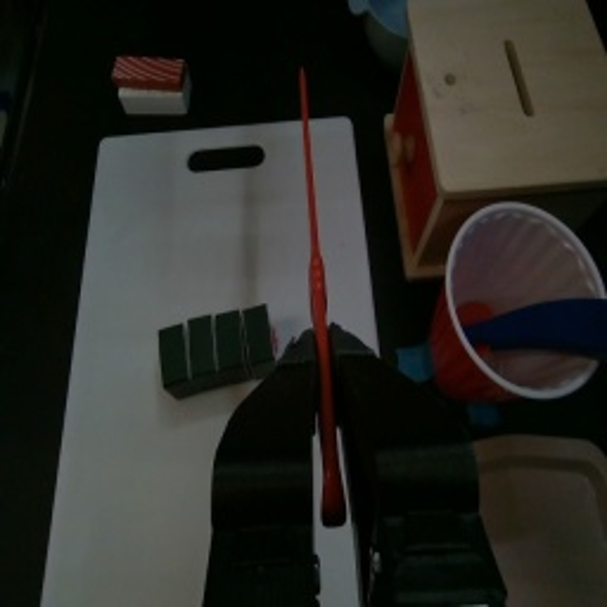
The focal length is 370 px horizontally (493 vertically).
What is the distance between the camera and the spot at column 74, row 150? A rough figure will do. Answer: 0.41 metres
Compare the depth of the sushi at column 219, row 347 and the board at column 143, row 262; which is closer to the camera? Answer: The sushi
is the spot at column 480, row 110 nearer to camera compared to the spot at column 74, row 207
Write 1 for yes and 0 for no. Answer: 1
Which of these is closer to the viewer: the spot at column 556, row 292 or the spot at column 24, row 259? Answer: The spot at column 556, row 292
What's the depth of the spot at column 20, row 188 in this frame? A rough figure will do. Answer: 0.40 metres
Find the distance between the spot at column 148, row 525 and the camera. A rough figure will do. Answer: 0.29 metres
